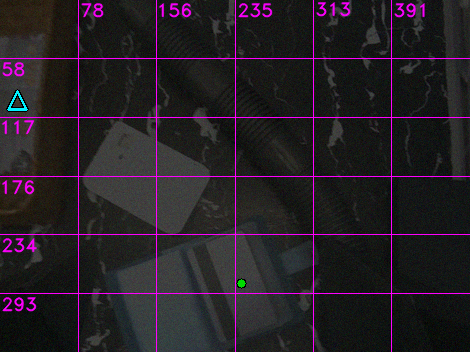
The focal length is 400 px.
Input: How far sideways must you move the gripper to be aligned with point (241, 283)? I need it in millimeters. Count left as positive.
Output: -34
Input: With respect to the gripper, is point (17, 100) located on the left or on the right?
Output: left
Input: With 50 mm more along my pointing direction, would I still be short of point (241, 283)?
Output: Yes.
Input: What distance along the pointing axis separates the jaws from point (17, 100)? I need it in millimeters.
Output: 251
